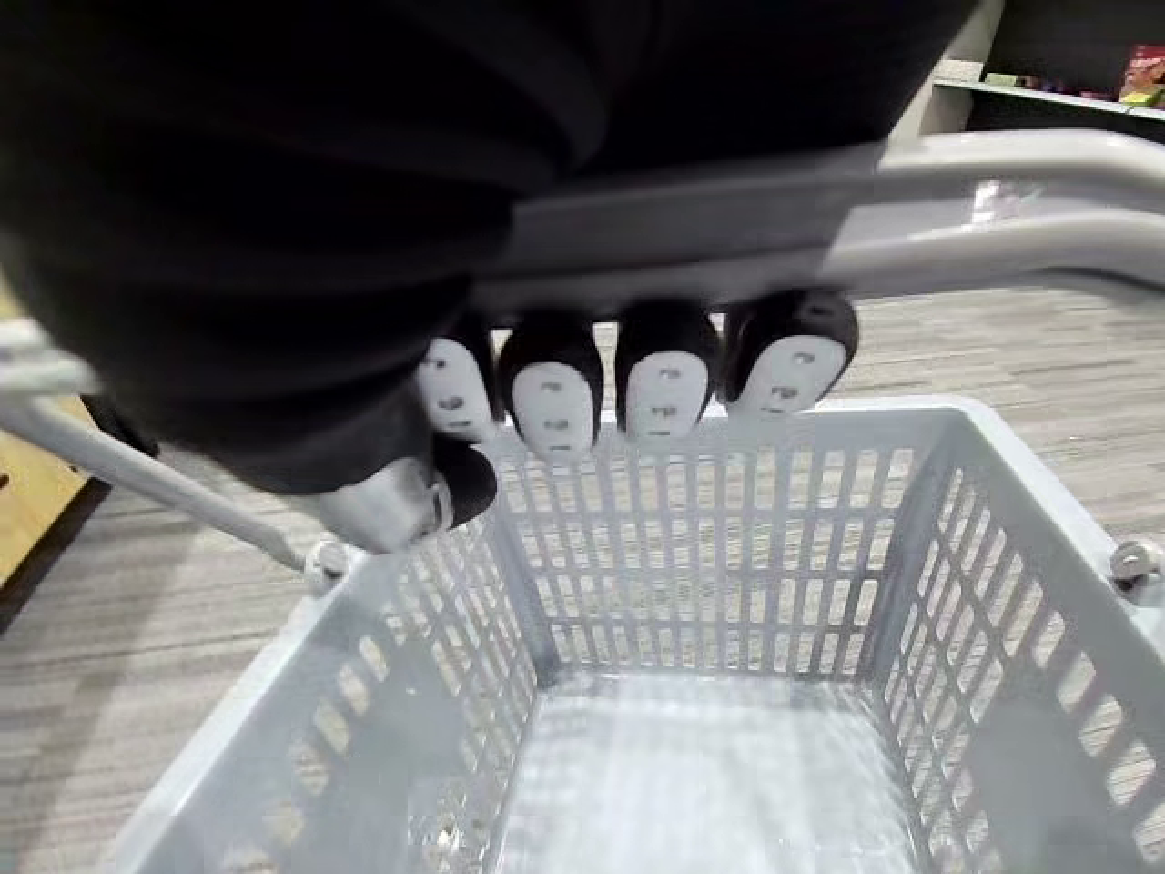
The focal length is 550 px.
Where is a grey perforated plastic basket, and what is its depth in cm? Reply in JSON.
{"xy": [830, 641], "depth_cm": 35.3}
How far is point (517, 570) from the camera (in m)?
0.354
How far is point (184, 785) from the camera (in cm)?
12.5
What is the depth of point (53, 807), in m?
0.713
